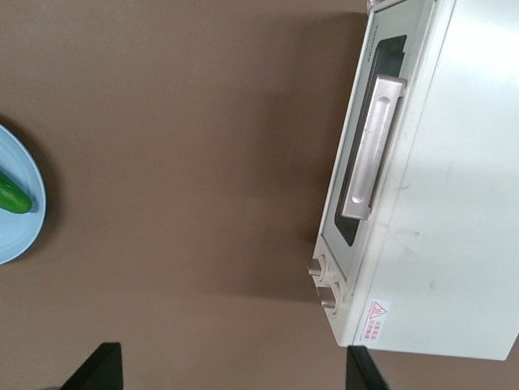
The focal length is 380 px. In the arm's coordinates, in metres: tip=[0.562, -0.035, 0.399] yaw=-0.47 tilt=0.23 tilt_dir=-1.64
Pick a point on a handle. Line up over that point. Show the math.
Handle: at (389, 87)
Going straight down, the gripper lands at: (231, 157)
Gap right in the image ≈ 0.141 m
Gap up in the image ≈ 0.092 m
Image right, in the arm's axes = (cos(yaw), sin(yaw)) = (cos(-0.47), sin(-0.47)) = (0.892, -0.453)
Image up, in the arm's axes = (-sin(yaw), cos(yaw)) = (0.453, 0.892)
Move = gap right × image right + gap up × image up = 0.141 × (0.892, -0.453) + 0.092 × (0.453, 0.892) = (0.167, 0.018) m
New position = tip + move = (0.562, -0.035) + (0.167, 0.018) = (0.729, -0.017) m
Length of the move = √(0.167² + 0.018²) = 0.168 m
Lined up to begin with (within 0.02 m)? 0.168 ≥ 0.02, so no
